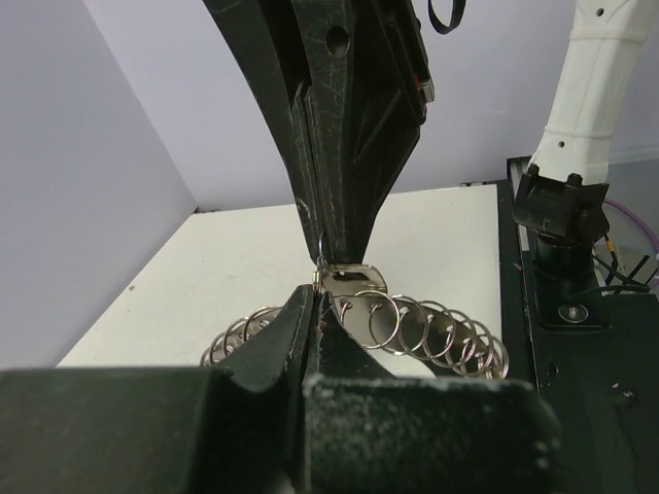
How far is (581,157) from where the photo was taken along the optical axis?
0.408 m

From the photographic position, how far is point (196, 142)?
0.930 m

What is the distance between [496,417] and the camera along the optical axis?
31 millimetres

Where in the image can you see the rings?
(432, 329)

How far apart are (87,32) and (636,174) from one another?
1017 millimetres

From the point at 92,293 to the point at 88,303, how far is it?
19mm

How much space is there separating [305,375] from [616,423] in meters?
0.425

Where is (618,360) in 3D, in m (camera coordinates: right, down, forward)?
(0.302, 0.113, 0.416)

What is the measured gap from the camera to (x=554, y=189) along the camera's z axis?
436mm

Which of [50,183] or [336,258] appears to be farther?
[50,183]

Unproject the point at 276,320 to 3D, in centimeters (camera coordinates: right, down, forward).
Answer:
(-1.4, 1.9, 10.9)

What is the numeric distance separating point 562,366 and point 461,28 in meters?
0.527

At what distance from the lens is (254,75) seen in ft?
0.508

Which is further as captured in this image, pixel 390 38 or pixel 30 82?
pixel 30 82

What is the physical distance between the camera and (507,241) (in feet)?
2.004

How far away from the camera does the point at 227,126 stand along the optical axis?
2.885 ft

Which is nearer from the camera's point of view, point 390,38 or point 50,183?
point 390,38

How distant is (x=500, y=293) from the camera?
0.536 metres
